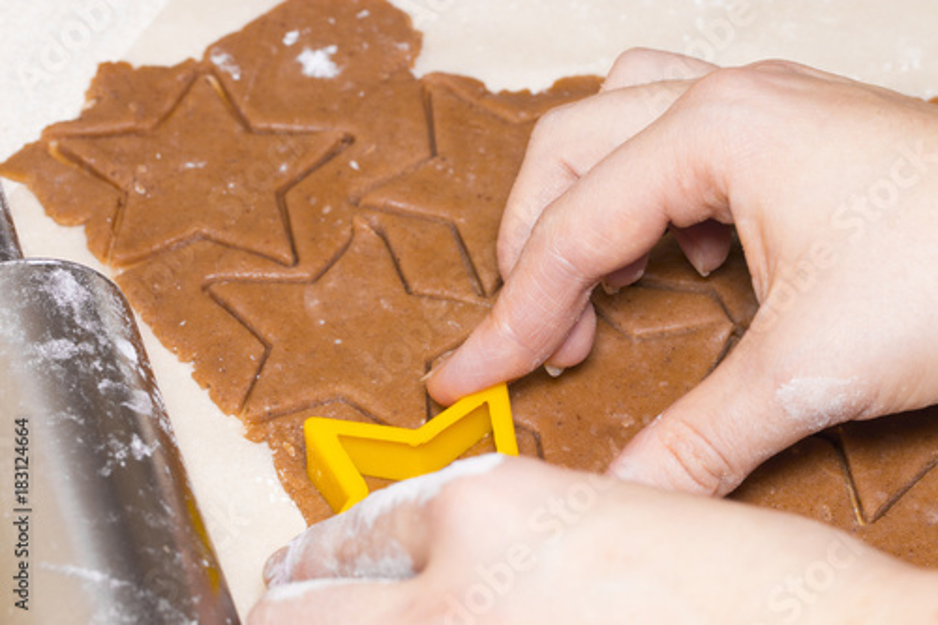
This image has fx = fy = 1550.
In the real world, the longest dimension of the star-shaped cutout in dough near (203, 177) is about 3 inches.
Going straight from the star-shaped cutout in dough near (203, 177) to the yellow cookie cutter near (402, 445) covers 4 inches.
